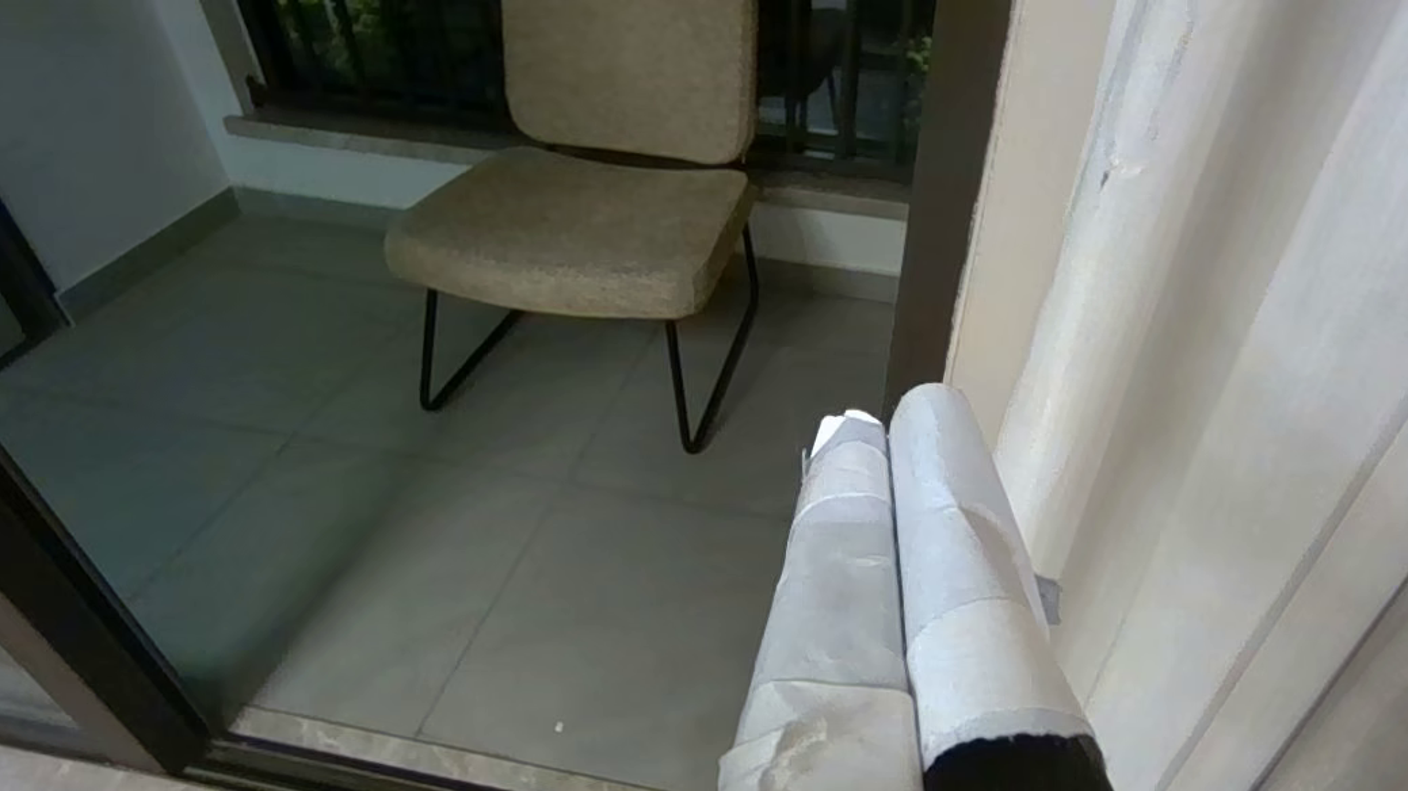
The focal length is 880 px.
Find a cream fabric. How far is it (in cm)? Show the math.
Pixel: (629, 69)
Endpoints: (506, 81), (754, 81)
Size in pixels = 754 − 506 = 248 px
Physical size ≈ 51.7 cm
Depth = focal length × physical size ÷ size in pixels = 880 × 51.7 ÷ 248 = 183.5 cm
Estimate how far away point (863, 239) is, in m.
2.062
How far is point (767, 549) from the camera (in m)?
1.528
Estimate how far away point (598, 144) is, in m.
1.830
